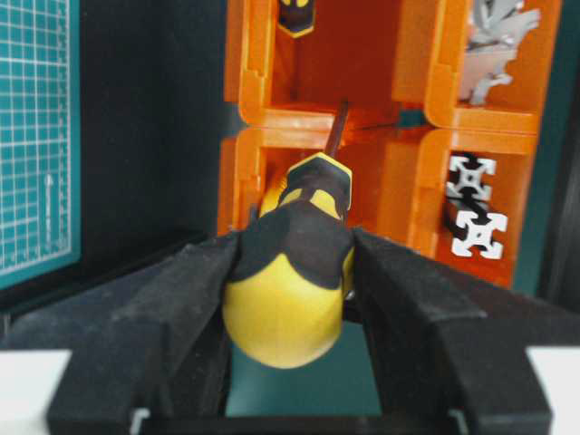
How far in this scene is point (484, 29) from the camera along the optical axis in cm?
29.2

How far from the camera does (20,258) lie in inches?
14.36

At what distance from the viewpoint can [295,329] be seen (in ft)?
0.412

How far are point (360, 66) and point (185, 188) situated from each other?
208 millimetres

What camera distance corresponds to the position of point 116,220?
45.6cm

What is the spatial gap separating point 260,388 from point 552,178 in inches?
16.06

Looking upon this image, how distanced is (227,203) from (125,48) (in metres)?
0.167

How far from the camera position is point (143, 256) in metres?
0.487

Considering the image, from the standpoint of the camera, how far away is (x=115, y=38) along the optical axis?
1.372ft

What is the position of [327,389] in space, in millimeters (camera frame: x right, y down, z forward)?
(45, 180, 651)

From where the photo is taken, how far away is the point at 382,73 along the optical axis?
419 mm

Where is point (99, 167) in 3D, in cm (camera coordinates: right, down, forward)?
(-13.5, -4.3, 42.6)

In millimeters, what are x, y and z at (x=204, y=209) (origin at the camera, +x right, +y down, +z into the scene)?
(-83, -16, 593)

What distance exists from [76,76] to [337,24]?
0.616ft

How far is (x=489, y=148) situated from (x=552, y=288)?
17.1cm

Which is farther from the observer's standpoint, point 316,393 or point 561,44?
point 316,393

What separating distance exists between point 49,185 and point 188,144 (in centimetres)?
18.0

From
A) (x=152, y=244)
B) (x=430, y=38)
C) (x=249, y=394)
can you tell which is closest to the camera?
(x=430, y=38)

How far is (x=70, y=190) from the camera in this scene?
0.399 m

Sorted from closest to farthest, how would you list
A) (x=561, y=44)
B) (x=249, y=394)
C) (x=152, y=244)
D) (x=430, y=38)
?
(x=430, y=38)
(x=561, y=44)
(x=152, y=244)
(x=249, y=394)

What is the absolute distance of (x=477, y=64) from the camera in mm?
299

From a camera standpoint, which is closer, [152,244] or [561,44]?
[561,44]

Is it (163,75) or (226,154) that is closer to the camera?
(226,154)
